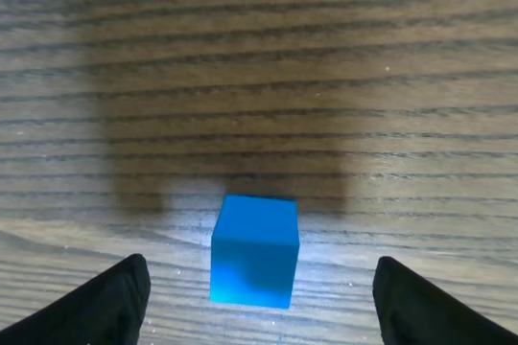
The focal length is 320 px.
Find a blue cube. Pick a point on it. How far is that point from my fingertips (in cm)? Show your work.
Where the fingertips would meet: pixel (260, 272), depth ~ 9.9 cm
Blue cube: pixel (254, 250), depth ~ 9.3 cm
Forward = object depth - fingertip depth = 9.3 - 9.9 = -0.6 cm
Right of the fingertips ~ -0.2 cm
Down from the fingertips ~ -0.8 cm
Total distance = sqrt(forward**2 + right**2 + down**2) = sqrt((-0.6)**2 + (-0.2)**2 + (-0.8)**2) = 1.0 cm
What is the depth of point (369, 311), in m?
0.069
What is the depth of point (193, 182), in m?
0.113
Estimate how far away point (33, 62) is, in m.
0.101
